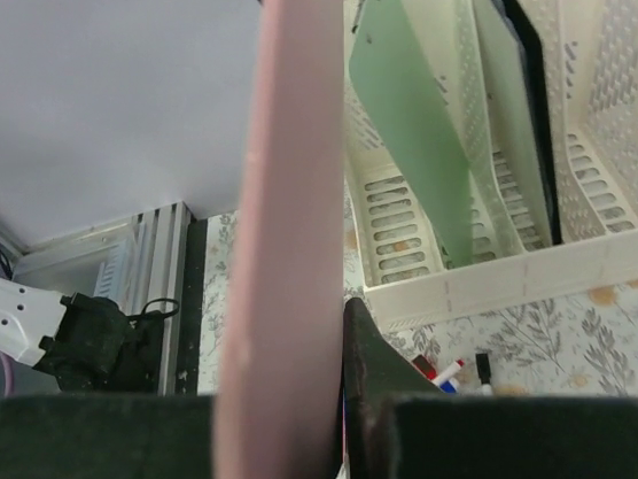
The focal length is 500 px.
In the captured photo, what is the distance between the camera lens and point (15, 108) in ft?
2.19

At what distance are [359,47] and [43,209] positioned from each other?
0.63 m

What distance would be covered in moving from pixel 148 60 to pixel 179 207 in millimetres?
244

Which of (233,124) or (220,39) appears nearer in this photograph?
(220,39)

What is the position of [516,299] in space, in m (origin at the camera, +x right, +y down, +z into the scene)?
(0.215, 0.065, 0.526)

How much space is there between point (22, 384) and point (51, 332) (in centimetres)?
24.7

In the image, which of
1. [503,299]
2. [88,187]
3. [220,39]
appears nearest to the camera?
[503,299]

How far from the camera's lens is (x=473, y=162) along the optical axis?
64.0 cm

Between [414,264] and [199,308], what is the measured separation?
289 mm

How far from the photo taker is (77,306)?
0.51 metres

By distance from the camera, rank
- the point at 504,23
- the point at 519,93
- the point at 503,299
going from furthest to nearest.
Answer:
1. the point at 503,299
2. the point at 519,93
3. the point at 504,23

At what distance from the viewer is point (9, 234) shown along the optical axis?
0.83 metres

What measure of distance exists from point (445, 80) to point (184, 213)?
0.45 metres

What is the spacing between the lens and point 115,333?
528 millimetres

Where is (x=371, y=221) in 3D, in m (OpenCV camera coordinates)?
(0.071, -0.025, 0.669)

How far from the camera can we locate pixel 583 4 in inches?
21.00

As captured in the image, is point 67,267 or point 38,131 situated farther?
point 67,267

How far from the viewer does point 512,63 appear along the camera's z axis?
357 millimetres

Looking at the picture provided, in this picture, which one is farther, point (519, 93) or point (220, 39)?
point (220, 39)

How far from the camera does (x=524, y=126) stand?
39.5 centimetres

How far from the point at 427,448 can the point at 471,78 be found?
563 millimetres

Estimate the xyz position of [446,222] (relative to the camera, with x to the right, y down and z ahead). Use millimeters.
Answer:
(137, -18, 525)

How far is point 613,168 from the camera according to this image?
1.950 ft
